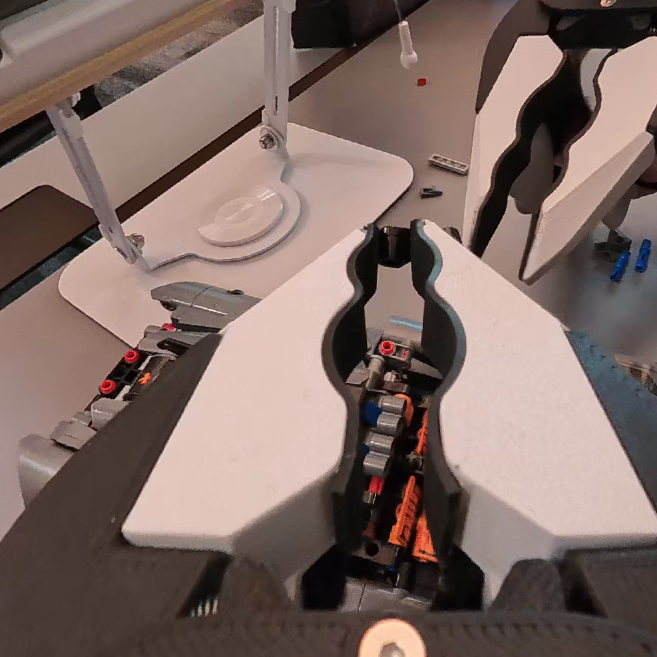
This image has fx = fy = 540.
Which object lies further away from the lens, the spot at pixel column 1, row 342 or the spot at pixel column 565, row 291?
spot at pixel column 1, row 342
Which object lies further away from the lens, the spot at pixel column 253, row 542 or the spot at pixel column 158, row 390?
spot at pixel column 158, row 390
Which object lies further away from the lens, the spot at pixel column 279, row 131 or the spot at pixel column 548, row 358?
spot at pixel column 279, row 131
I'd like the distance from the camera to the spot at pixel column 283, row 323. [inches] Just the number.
3.9
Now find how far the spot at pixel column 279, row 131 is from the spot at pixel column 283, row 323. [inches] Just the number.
13.3
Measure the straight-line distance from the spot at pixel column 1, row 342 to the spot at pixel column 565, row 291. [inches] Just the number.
13.8
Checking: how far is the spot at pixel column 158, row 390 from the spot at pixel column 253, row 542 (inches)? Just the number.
1.3
